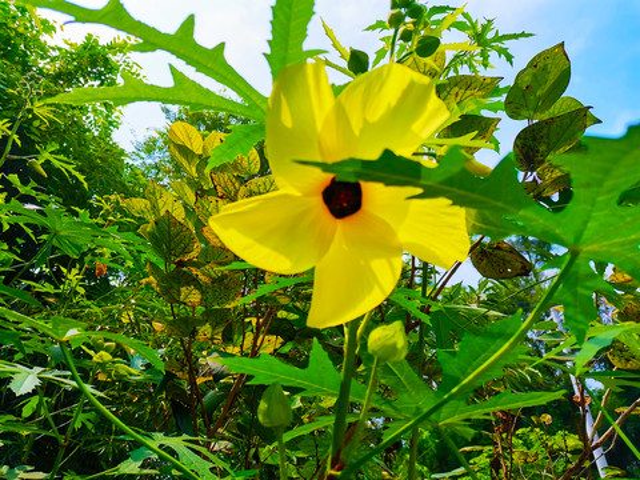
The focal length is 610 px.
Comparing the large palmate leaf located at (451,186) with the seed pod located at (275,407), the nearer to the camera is the large palmate leaf.
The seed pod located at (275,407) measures 1.8 cm across.
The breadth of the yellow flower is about 12.7 cm.
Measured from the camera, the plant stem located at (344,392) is 29.3 cm away.
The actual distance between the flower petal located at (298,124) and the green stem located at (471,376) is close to 14.6 cm.
